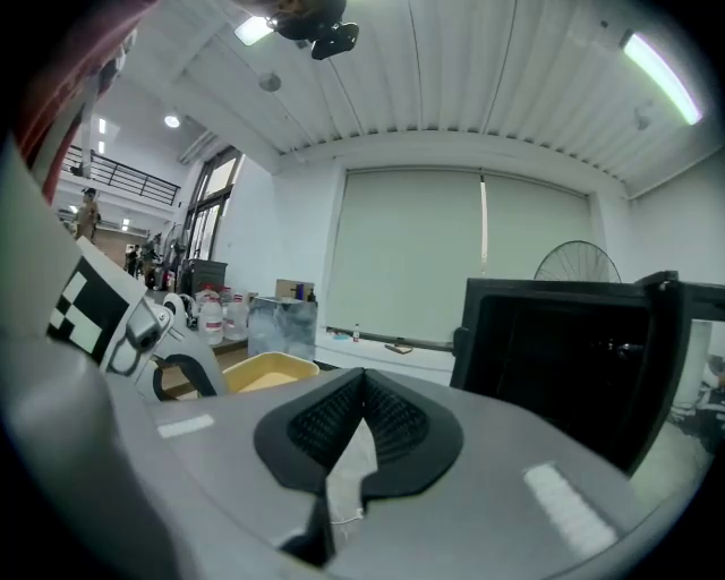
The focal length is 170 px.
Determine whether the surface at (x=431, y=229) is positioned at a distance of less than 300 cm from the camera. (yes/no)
yes
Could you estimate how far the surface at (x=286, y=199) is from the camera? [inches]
around 85.4 in
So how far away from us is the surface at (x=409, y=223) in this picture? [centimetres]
around 186.3 cm
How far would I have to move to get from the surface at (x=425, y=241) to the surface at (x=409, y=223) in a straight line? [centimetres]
around 27.8 cm
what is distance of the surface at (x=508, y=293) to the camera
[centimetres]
around 27.1 cm
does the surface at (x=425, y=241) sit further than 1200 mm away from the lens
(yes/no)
yes
